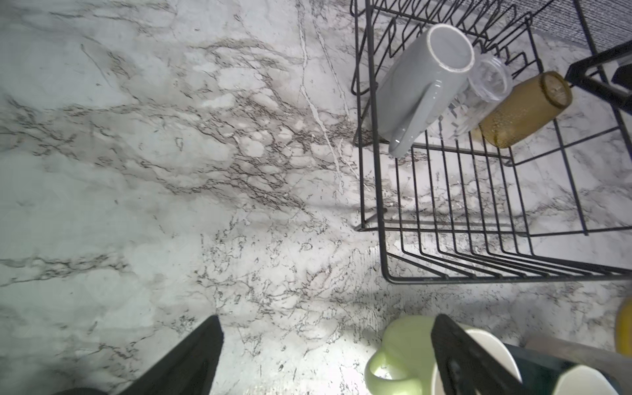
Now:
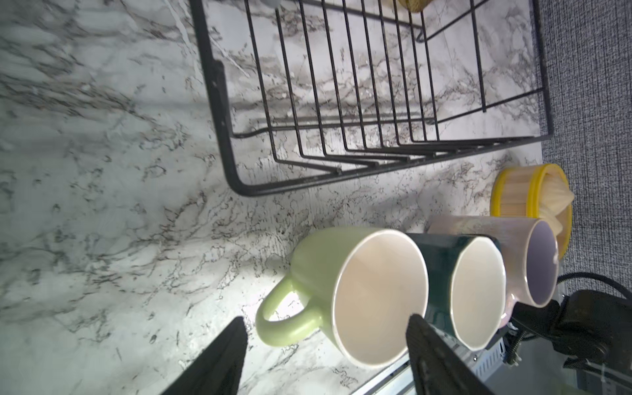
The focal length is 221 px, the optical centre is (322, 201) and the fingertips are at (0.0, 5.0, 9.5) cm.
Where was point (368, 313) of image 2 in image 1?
out of view
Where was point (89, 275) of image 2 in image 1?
[260, 306]
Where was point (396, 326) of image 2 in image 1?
out of view
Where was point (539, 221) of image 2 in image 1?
out of view
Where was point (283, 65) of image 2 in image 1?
[395, 184]
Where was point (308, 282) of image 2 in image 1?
[403, 359]
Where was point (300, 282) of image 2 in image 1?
[395, 358]
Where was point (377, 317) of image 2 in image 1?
out of view
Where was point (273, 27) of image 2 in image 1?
[389, 160]
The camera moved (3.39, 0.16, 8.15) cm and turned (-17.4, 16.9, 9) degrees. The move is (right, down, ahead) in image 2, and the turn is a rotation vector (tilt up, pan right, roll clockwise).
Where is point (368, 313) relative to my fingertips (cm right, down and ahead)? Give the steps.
Match in image 1: out of view, so can't triangulate
Depth by eye ≈ 17.9 cm
Right of the camera ≈ 3.6 cm
Down from the camera ≈ 8.5 cm
Offset = (right, down, depth) - fingertips = (3.6, 8.5, 17.9) - (0.0, 5.0, 9.5) = (3.6, 3.5, 8.4) cm
Would closing now pinch that exact spot? no
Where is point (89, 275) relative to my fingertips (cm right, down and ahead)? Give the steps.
Match in image 1: (260, 306)
Lens distortion: small
Corrected for the turn = (260, 306) rotated by (17.4, -16.9, -9) degrees = (205, 253)
Parallax in x = 205 - 89 = 116 px
Pixels from centre = 205 - 322 = -117 px
Depth = (focal length × move right - pixels from centre × move ahead) / parallax = (221 × 3.39 - (-117) × 8.15) / 116 = (749.19 - (-953.55)) / 116 = 1702.74 / 116 = 14.7 cm
Right of the camera ≈ -15.6 cm
Down from the camera ≈ 4.6 cm
Offset = (right, down, depth) - fingertips = (-15.6, 4.6, 14.7) - (0.0, 5.0, 9.5) = (-15.6, -0.4, 5.2) cm
Would closing now pinch that exact spot? no
